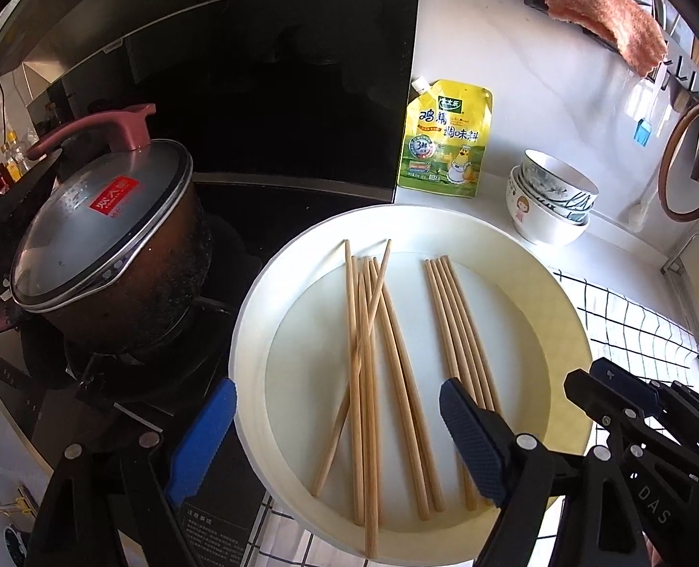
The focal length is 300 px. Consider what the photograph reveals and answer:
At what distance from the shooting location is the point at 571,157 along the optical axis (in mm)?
341

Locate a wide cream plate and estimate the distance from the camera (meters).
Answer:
[561,344], 0.221 meters

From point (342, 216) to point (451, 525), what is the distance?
270mm

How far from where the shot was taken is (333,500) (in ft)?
0.549

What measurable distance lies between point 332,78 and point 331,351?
0.991 feet

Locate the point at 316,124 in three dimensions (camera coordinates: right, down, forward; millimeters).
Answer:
(-41, -206, 341)

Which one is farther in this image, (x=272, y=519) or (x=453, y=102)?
(x=453, y=102)

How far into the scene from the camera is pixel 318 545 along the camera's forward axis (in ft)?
0.517

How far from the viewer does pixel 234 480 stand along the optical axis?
185mm

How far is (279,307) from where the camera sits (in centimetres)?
24.5

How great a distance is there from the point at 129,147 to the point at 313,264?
198mm

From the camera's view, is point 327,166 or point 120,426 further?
point 327,166

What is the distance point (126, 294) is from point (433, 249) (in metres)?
0.276

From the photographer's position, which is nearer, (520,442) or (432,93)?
(520,442)

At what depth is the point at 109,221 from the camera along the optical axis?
0.133 m

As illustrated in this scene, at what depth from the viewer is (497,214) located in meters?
0.408

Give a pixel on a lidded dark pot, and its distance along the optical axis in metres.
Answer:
(107,248), 0.128 metres

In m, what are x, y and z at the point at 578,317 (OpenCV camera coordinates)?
(0.204, 0.027, 0.204)

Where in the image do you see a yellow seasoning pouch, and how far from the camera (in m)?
[445,142], 0.376 m

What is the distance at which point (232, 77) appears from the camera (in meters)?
0.295
